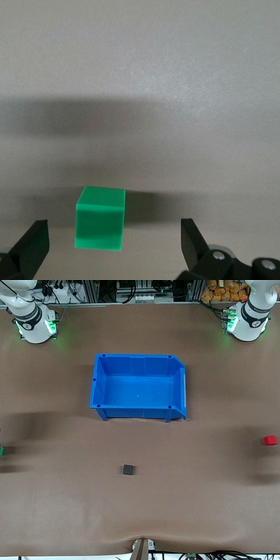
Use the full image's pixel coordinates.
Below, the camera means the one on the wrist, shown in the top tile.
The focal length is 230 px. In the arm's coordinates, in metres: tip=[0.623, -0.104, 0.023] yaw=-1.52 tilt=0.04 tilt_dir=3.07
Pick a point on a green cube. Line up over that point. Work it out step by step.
Green cube: pixel (100, 218)
Where the gripper would land: (114, 222)
Offset right in the picture ~ -0.010 m
Offset up in the picture ~ 0.006 m
Picture right, in the arm's axes = (cos(yaw), sin(yaw)) = (cos(-1.52), sin(-1.52)) = (0.051, -0.999)
Picture up, in the arm's axes = (-sin(yaw), cos(yaw)) = (0.999, 0.051)
Move = offset right * picture right + offset up * picture up = -0.010 * (0.051, -0.999) + 0.006 * (0.999, 0.051) = (0.005, 0.010) m
New position = tip + move = (0.623, -0.104) + (0.005, 0.010) = (0.628, -0.094) m
Length of the move = sqrt(0.005**2 + 0.010**2) = 0.011 m
Already lined up (within 0.02 m)? 0.011 < 0.02, so yes
